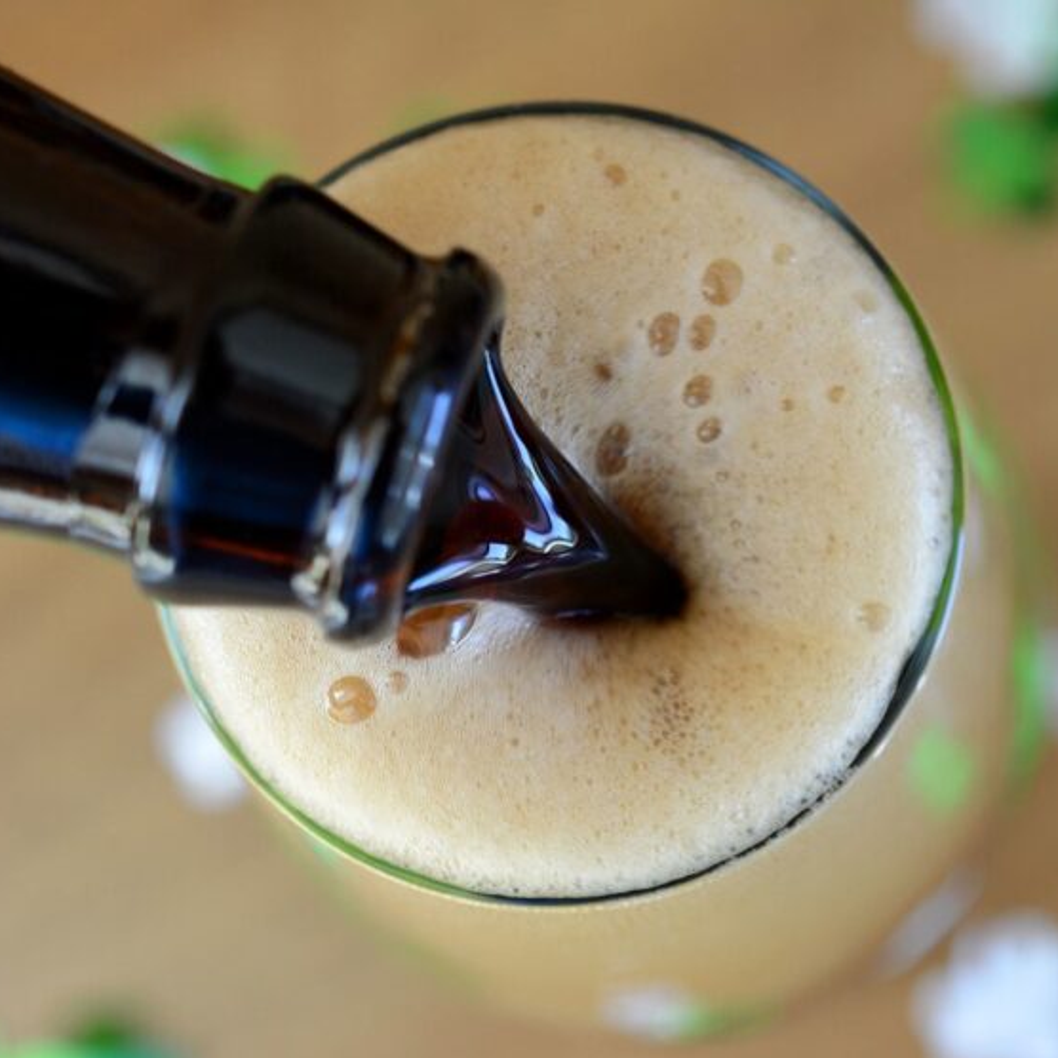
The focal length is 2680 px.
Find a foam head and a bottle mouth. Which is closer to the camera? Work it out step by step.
Foam head: at (699, 461), depth ≈ 23.0 cm
Bottle mouth: at (400, 450), depth ≈ 17.0 cm
Comparison: 17.0 < 23.0
Closer to the camera: bottle mouth
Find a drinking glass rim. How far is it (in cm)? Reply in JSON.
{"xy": [912, 655], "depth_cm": 22.5}
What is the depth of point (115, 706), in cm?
32.7
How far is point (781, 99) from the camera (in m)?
0.326
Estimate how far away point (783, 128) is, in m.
0.325
